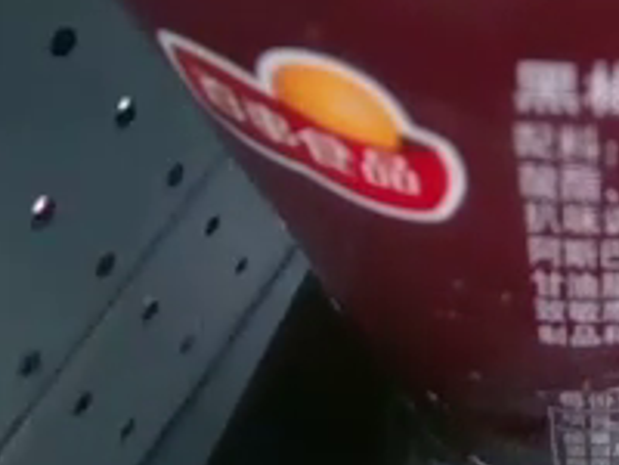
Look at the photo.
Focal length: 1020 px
Q1. How far away from the viewer does the point at (227,230) sit? (in cm) Just the number.
A1. 27.4

Q2. what's the real distance the point at (13,426) to the point at (26,35)
(in cm) Just the number.
A2. 9.3

Q3. camera to the point at (26,35) distance pls
(in cm) Just the number.
A3. 20.0

Q4. Which is nearest the camera out of the point at (20,137) and the point at (165,308)?
A4. point at (20,137)

Q5. what depth is the point at (41,342) at
(in cm) Just the number.
A5. 24.0

Q6. Kindly provide the distance between the point at (227,230) and the point at (57,116). (in cm) Just the number.
A6. 6.9

Q7. Measure the straight-line distance from the point at (20,137) to the point at (41,342). (in cm) Just the number.
A7. 5.2

